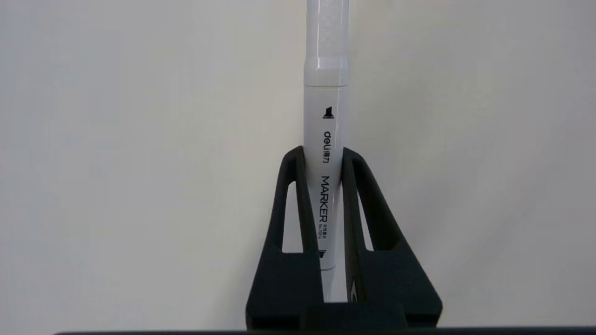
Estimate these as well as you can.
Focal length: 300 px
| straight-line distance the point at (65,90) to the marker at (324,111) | 20.3 centimeters |
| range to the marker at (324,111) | 11.8 centimeters |
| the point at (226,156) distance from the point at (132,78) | 8.3 centimeters |
